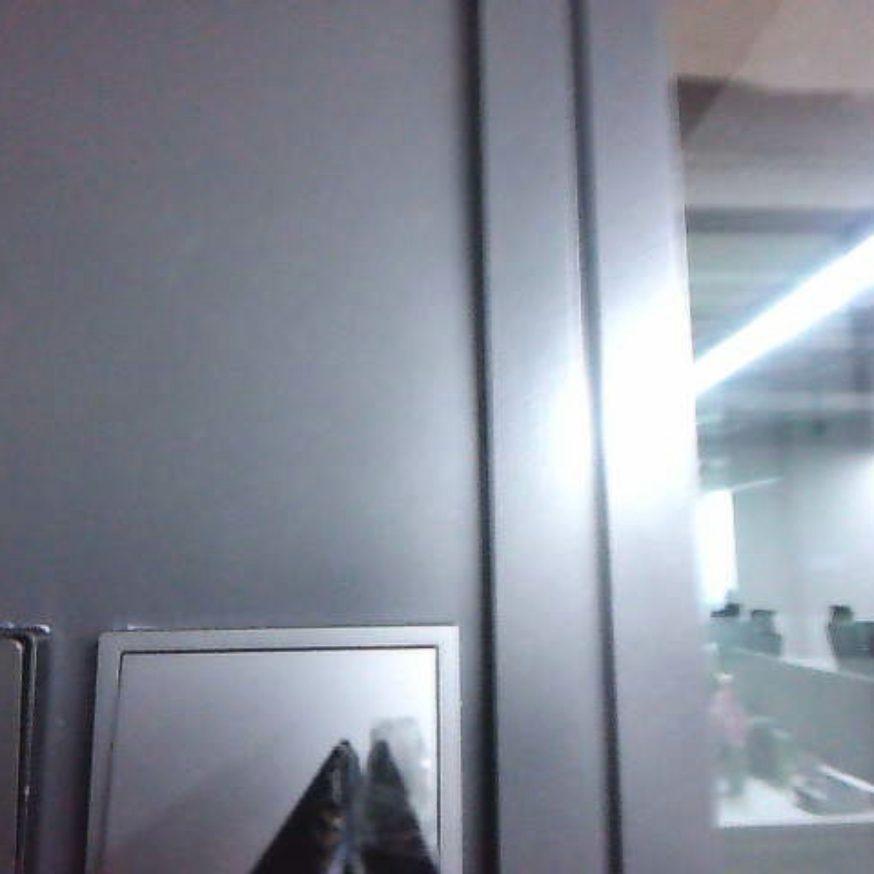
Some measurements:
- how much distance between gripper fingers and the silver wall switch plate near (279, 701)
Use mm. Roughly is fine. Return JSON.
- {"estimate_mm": 104}
